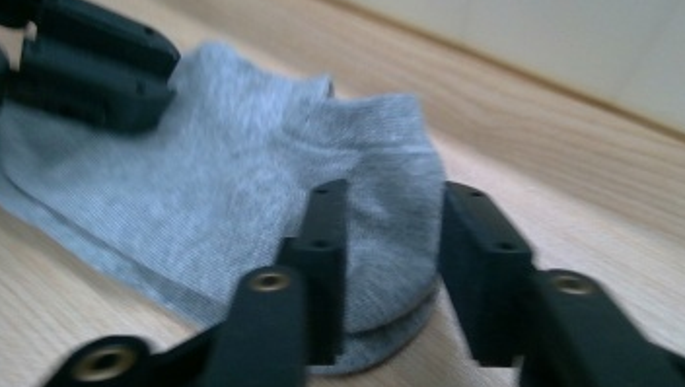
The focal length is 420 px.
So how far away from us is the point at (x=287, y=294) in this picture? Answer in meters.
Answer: 0.064
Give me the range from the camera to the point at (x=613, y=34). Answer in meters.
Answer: 0.122
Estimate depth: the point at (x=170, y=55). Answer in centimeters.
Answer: 14.0
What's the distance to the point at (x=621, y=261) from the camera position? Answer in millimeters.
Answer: 116
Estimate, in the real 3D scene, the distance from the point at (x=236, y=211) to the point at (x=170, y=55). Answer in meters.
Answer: 0.059
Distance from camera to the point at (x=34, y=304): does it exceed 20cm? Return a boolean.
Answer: false
